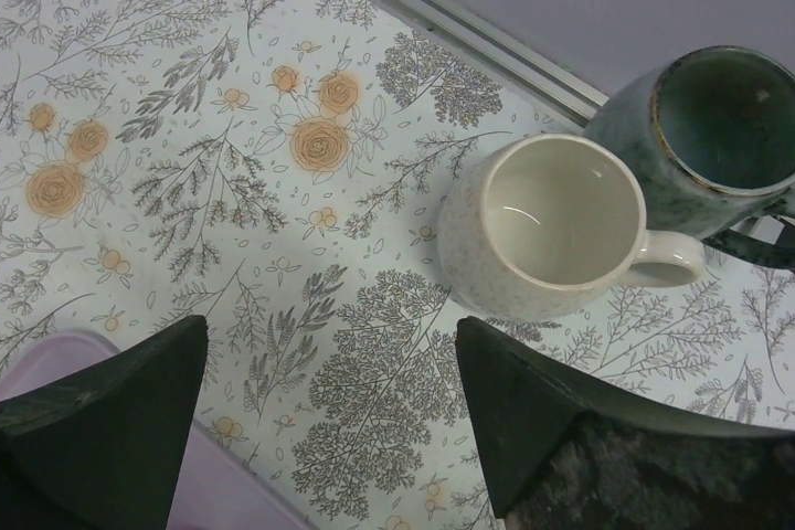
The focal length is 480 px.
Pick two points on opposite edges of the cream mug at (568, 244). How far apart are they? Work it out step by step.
Physical size ≈ 8.4 cm
Edges: (540, 135), (585, 305)
Apparent size = sqrt((585 - 540)^2 + (305 - 135)^2) = 176 px
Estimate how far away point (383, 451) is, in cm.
28.5
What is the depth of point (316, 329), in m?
0.30
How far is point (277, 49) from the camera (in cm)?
33.8
